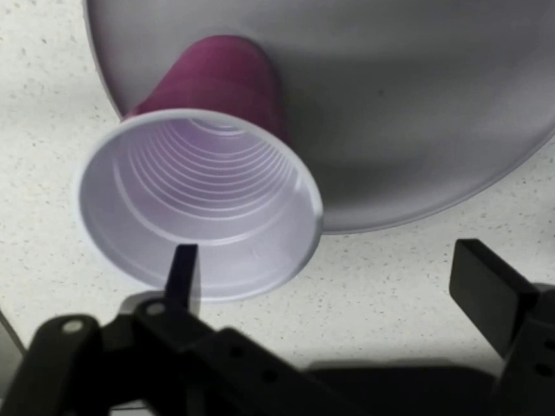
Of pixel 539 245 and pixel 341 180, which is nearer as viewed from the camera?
pixel 341 180

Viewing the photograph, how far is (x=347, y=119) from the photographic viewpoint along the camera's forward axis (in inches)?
11.04

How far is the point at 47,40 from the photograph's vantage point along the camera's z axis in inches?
9.66

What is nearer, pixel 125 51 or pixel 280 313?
pixel 125 51

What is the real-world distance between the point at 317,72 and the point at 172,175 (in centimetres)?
10.0

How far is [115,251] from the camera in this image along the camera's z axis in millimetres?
188

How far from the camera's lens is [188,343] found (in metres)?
0.096

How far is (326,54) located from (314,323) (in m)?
0.234

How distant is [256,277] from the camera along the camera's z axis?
0.654ft

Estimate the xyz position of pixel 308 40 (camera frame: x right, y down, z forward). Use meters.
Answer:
(0.016, -0.089, 0.251)

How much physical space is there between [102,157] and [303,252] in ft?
0.271

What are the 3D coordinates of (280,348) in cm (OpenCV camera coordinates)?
(0.2, 12.7, 42.4)

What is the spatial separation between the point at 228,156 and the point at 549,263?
0.264 meters

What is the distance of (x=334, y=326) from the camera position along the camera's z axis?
16.02 inches

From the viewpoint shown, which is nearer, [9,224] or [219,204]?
[219,204]

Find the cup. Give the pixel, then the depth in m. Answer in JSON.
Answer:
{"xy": [224, 78], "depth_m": 0.184}

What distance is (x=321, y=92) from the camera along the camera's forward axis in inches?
10.60

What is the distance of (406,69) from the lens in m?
0.265
